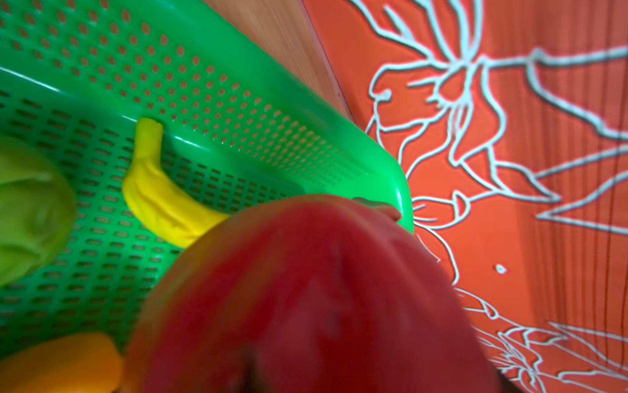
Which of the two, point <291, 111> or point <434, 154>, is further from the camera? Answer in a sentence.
Point <434, 154> is further away.
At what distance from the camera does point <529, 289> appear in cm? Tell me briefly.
About 37.0 centimetres.
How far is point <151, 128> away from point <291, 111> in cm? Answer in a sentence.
It comes to 9.8 centimetres.
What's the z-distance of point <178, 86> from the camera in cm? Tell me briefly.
Looks like 13.3 centimetres.
